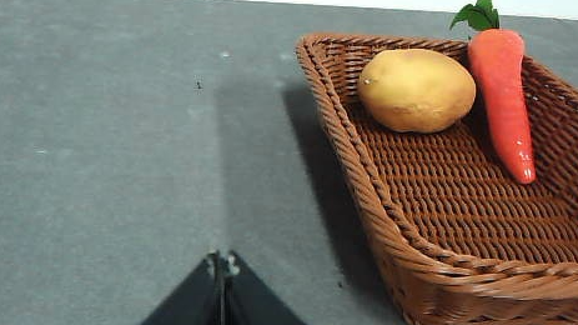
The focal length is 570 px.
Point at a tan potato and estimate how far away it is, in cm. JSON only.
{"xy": [411, 89], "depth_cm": 39.8}
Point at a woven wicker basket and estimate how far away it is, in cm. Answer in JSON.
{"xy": [456, 229], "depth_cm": 34.0}
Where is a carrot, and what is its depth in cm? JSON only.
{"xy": [494, 49], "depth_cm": 43.7}
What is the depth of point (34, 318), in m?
0.27
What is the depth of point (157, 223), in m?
0.34
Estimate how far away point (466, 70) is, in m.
0.43
